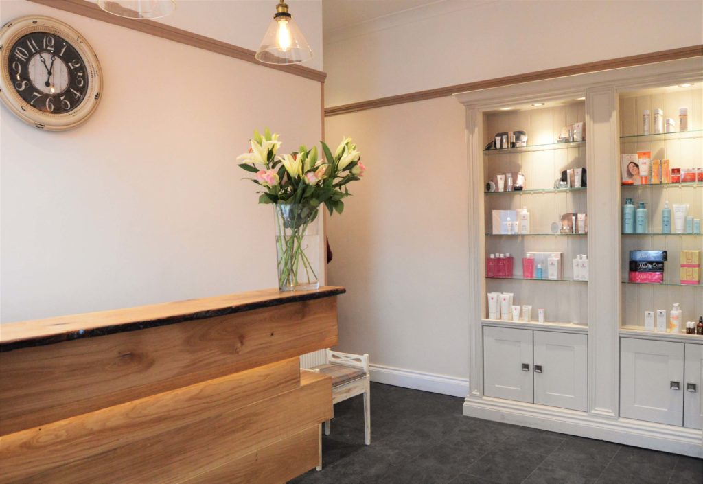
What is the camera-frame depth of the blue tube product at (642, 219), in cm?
364.3
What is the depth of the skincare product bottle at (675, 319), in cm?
353.1
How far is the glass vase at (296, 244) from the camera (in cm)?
225.0
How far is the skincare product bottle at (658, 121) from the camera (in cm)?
363.7
